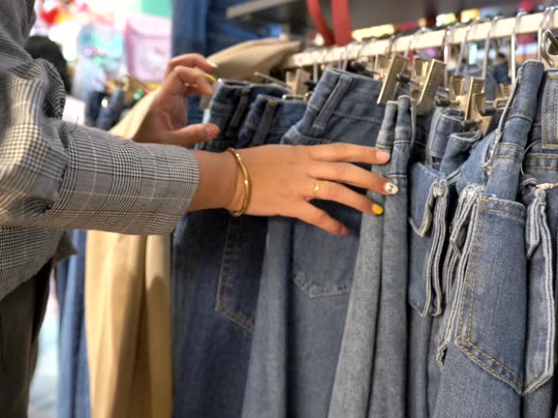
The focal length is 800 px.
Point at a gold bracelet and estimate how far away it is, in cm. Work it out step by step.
Location: (244, 183)
Edges: (237, 151), (244, 213)
Size in pixels = √((244 - 237)² + (213 - 151)²) = 62 px
Physical size ≈ 5.8 cm
Distance from the camera = focal length · physical size / size in pixels = 800 · 5.8 / 62 = 74.8 cm
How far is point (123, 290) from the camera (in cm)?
94.0
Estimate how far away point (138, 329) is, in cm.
95.8
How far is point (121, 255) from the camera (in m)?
0.953
